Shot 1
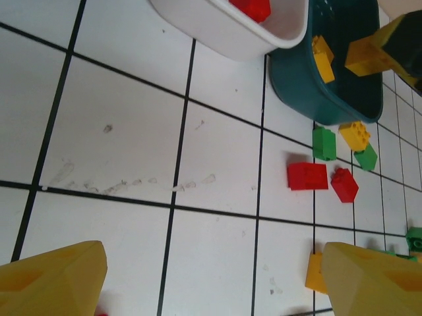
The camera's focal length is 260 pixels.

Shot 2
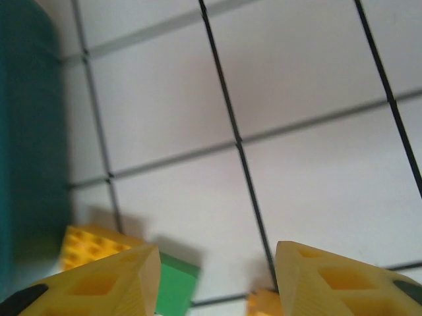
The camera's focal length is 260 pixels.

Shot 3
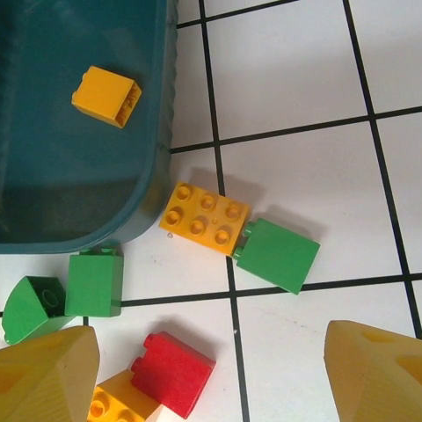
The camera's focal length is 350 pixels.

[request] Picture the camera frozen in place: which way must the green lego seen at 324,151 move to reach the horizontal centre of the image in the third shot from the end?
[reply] Left
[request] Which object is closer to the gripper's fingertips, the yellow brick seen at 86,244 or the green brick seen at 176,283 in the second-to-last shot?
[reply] The green brick
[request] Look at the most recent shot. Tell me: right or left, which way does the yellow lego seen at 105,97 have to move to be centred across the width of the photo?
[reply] Right
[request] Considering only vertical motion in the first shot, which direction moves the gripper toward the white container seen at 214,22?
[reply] Up
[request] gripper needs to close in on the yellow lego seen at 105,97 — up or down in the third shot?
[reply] Up
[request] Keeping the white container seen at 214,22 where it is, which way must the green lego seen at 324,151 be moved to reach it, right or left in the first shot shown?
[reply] Left
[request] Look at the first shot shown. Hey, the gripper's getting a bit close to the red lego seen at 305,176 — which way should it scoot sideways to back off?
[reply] Left
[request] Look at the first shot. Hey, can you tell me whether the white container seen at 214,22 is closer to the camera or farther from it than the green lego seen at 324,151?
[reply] Closer
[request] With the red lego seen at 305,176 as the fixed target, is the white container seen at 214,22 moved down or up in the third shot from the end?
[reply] Down
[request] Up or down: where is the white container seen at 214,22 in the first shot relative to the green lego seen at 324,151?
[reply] Up
